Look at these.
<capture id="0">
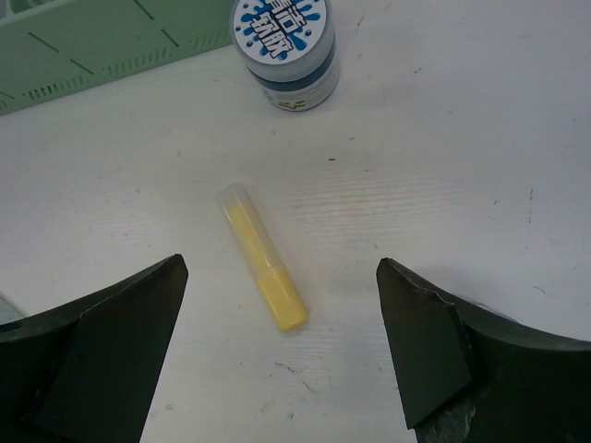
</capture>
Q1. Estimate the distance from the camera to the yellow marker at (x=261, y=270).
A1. 26.5 centimetres

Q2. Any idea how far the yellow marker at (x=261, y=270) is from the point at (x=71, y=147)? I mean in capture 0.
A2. 21.3 centimetres

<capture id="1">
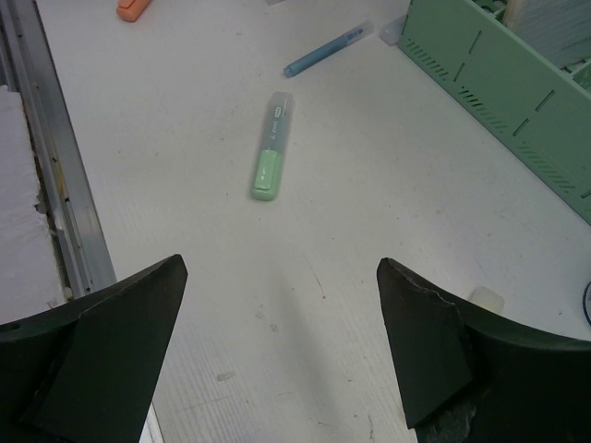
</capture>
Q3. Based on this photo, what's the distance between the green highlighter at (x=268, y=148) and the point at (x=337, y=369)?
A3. 20.5 centimetres

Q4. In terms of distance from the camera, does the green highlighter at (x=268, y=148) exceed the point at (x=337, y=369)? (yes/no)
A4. Yes

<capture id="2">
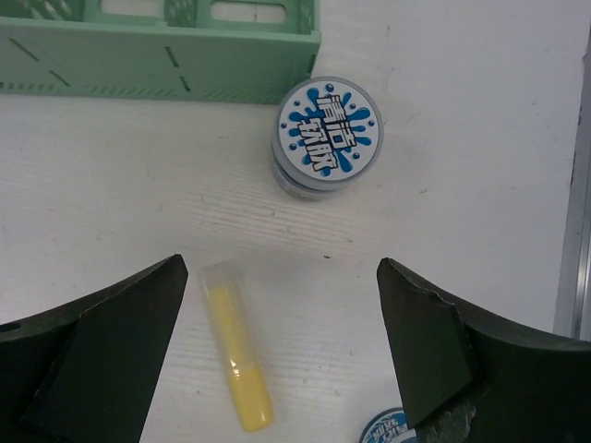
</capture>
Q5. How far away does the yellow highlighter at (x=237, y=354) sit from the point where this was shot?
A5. 24.5 centimetres

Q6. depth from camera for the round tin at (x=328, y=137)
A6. 19.8 centimetres

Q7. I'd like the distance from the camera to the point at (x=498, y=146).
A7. 28.1 centimetres

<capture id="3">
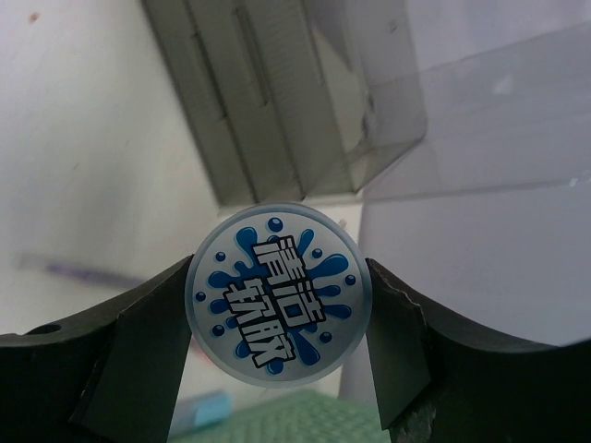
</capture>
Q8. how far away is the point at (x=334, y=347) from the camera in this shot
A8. 11.7 centimetres

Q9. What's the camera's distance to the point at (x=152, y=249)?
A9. 31.7 centimetres

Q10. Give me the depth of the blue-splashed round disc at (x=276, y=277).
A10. 11.6 centimetres

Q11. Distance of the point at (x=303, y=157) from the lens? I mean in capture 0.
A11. 28.0 centimetres

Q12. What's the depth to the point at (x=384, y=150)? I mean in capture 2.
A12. 27.3 centimetres

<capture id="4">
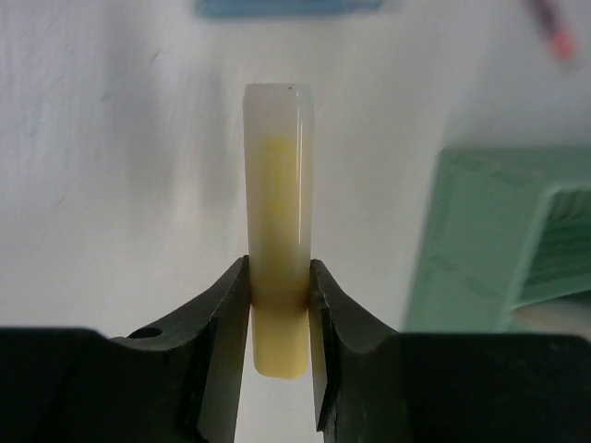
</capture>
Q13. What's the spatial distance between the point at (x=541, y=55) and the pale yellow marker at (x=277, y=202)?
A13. 28.5 centimetres

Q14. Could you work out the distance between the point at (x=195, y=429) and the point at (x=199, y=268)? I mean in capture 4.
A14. 18.1 centimetres

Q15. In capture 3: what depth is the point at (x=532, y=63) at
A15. 50.8 centimetres

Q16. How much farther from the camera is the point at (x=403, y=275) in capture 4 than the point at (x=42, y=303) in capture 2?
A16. 7.2 centimetres

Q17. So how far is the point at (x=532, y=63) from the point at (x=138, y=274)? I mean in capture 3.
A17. 58.0 centimetres

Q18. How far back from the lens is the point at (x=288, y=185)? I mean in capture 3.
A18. 34.4 centimetres

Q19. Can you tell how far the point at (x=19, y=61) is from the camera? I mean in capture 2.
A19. 20.5 centimetres

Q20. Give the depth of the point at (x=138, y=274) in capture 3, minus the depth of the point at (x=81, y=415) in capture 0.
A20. 22.5 centimetres

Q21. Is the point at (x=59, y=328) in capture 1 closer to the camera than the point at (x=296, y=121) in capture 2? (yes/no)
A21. Yes

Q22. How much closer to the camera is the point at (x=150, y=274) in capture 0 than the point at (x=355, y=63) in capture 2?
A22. 15.2 centimetres

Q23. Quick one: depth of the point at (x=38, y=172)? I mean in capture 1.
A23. 35.0 centimetres

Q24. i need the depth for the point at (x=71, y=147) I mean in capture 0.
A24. 32.2 centimetres

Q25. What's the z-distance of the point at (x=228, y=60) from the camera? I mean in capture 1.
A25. 39.8 centimetres

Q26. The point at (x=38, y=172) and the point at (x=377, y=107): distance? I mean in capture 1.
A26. 34.4 centimetres

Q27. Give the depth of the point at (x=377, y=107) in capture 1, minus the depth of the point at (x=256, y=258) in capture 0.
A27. 10.6 centimetres

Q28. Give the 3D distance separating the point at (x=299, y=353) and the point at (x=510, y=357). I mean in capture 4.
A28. 11.6 centimetres

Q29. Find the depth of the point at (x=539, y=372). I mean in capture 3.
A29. 3.5 centimetres

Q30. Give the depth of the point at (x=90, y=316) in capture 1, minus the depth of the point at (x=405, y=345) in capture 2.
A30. -3.0 centimetres

